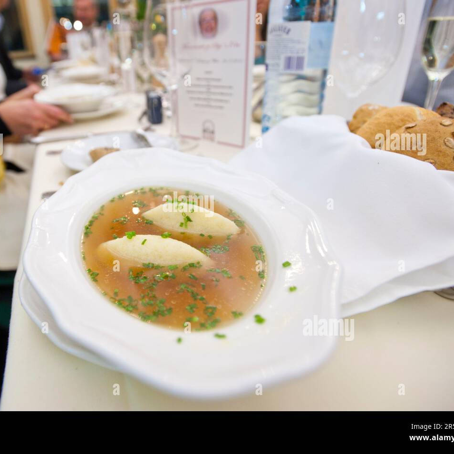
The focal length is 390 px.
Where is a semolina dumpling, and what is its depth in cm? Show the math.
Pixel: (153, 251)
Endpoints: (100, 246), (211, 260)
Apparent span = √((211 − 100)² + (260 − 246)²) = 112 px
Real span ≈ 9.5 cm
Distance = focal length × real span ÷ apparent span = 390 × 9.5 ÷ 112 = 33.1 cm
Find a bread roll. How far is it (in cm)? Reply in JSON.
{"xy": [445, 146], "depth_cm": 34.2}
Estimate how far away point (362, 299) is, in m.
0.296
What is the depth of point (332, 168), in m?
0.372
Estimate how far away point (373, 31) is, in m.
0.486
